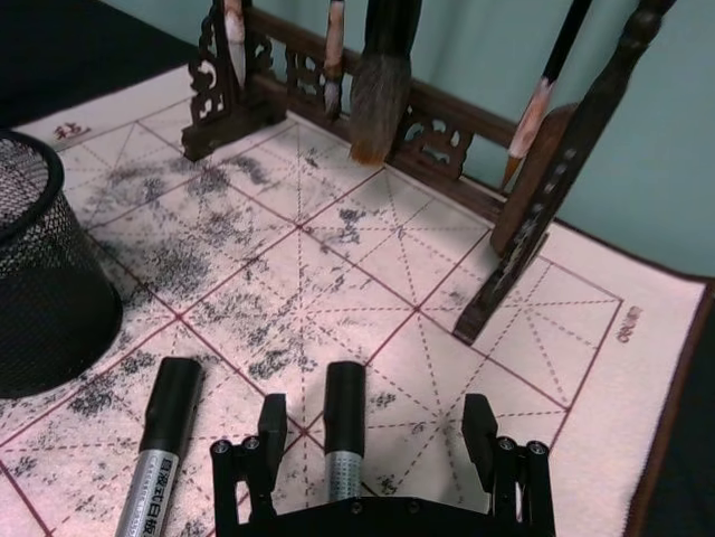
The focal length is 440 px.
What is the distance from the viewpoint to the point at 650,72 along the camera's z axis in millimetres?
262

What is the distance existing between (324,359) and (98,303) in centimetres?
12.0

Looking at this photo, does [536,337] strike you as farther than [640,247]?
No

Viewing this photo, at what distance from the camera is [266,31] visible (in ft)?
0.947

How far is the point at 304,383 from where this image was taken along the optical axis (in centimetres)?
23.2

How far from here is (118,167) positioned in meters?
0.335

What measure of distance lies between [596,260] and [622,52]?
0.174 m

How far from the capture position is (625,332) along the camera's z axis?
0.885 feet

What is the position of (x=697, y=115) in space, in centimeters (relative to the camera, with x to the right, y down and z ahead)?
(20.4, -9.1, 26.0)

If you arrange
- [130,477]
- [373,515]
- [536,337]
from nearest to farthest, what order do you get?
[373,515] → [130,477] → [536,337]

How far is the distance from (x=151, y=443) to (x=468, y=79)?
0.315 m

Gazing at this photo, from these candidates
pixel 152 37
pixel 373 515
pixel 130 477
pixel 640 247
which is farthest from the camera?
pixel 152 37

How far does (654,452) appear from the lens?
0.713ft

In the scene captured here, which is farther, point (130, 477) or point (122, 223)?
point (122, 223)

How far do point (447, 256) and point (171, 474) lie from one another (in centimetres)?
20.6

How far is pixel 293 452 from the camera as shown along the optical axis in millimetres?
208

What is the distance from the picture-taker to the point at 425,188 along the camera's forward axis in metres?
0.349

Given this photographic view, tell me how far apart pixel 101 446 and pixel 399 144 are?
22.6 cm

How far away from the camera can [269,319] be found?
0.256 metres

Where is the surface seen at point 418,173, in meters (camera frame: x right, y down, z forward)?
(0.039, -0.058, 0.269)

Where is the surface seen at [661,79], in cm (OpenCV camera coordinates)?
(18.4, -11.3, 26.1)

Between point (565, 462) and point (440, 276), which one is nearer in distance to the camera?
point (565, 462)

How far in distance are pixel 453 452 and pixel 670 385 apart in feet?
0.449
